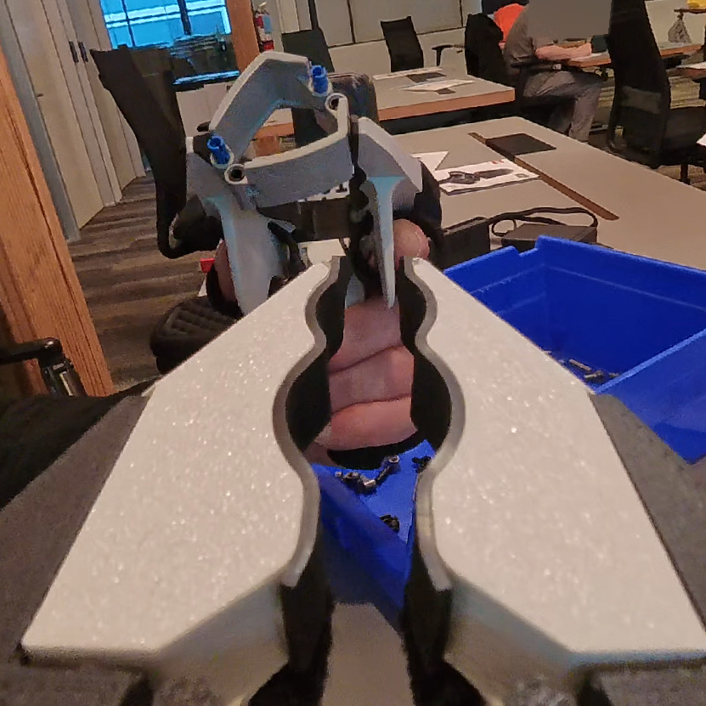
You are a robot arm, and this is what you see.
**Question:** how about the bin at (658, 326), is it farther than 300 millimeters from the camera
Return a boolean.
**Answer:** true

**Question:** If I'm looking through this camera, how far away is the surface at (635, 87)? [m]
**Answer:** Maybe 2.657 meters.

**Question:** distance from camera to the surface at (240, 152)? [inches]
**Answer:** Close to 8.9 inches.

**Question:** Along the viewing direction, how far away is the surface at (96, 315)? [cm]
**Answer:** 311.0 centimeters from the camera.

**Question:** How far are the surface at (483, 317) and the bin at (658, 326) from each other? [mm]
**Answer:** Close to 437 millimeters.

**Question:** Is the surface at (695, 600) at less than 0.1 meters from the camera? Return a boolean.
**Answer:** true

